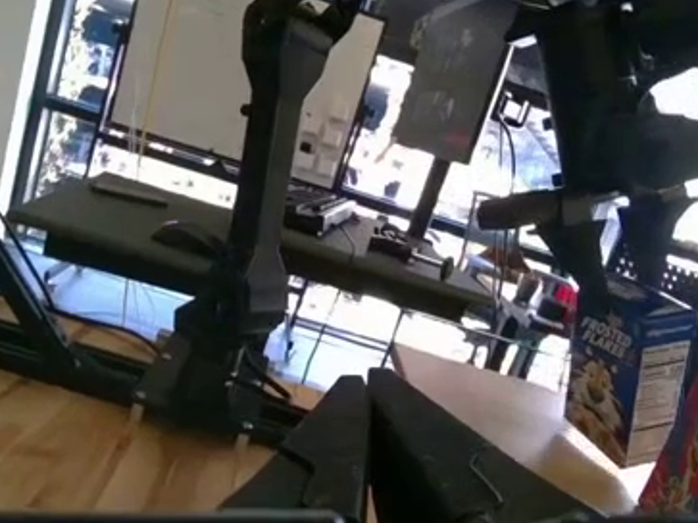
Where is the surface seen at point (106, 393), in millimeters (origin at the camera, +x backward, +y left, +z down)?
(-602, 241, 131)

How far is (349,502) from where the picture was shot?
6.0 cm

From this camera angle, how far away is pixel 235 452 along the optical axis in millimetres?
592

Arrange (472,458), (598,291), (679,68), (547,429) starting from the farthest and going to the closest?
(547,429) > (598,291) > (679,68) > (472,458)

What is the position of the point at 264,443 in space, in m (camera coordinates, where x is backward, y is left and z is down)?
(-0.622, 0.086, 0.184)

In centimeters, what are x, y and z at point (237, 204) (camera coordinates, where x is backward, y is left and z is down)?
(-59.4, 10.7, -5.4)

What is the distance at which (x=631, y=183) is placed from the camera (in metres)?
0.43

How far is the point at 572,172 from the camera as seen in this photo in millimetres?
441

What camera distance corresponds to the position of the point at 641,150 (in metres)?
0.42

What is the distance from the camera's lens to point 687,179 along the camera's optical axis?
42.4 centimetres

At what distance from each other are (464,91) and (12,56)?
9.811 feet

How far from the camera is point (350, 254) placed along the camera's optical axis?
1.01 meters

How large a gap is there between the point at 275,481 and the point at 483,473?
0.02 metres

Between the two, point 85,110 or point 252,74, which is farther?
point 85,110

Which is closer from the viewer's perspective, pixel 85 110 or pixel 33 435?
pixel 33 435

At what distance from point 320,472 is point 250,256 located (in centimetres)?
52.7

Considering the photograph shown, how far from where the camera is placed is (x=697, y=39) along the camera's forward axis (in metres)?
0.40

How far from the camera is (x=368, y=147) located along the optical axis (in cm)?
341.6

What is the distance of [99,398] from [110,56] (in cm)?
333.0

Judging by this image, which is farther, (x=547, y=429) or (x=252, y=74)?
(x=252, y=74)

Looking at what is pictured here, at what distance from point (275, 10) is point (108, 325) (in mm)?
436

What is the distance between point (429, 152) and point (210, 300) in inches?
25.79

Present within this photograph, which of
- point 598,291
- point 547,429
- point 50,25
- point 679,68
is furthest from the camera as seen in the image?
point 50,25
